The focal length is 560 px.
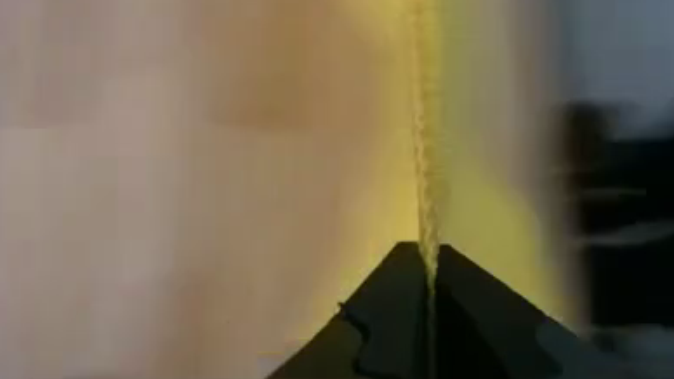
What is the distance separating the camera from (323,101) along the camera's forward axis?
1.209 feet

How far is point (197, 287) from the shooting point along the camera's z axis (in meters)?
0.317

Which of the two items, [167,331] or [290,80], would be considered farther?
[290,80]

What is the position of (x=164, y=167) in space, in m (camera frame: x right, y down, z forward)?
(-0.098, -0.013, 0.326)

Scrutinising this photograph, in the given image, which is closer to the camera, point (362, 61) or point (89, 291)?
point (89, 291)

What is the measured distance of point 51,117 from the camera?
313 millimetres

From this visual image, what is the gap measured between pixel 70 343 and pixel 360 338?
0.267m

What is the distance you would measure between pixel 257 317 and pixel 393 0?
242 mm

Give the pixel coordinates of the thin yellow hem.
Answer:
(421,112)

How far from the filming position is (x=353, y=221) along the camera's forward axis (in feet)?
1.166

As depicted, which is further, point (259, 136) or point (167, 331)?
point (259, 136)

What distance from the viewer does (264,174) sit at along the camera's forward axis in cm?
34.4

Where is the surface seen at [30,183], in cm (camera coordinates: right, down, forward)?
(-15.9, -0.3, 30.2)

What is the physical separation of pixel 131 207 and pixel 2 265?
65 mm

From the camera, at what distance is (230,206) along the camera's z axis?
33.3cm

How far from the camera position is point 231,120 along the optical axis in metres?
0.345

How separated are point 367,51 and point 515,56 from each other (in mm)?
126

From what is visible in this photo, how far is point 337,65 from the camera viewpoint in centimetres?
37.8
